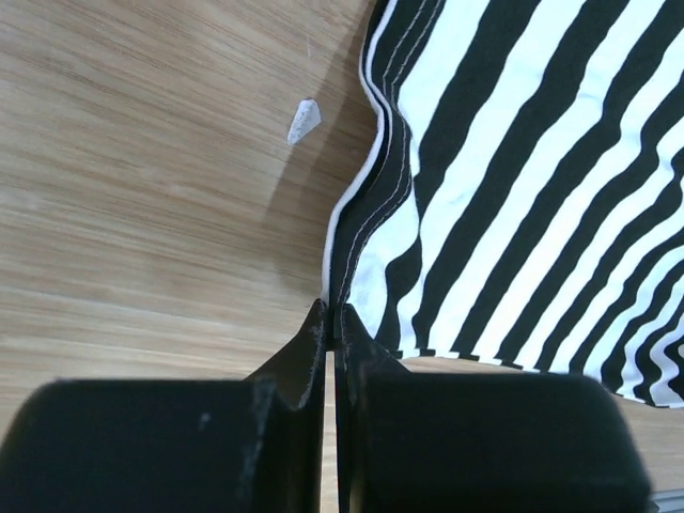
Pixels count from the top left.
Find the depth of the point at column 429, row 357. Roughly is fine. Estimated at 22 cm.
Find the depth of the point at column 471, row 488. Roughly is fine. Estimated at 3 cm.
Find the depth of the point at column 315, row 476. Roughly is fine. Estimated at 6 cm.
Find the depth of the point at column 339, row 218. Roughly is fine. Estimated at 16 cm.
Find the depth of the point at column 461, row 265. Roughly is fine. Estimated at 20 cm.
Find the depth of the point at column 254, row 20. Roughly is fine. Estimated at 12 cm.
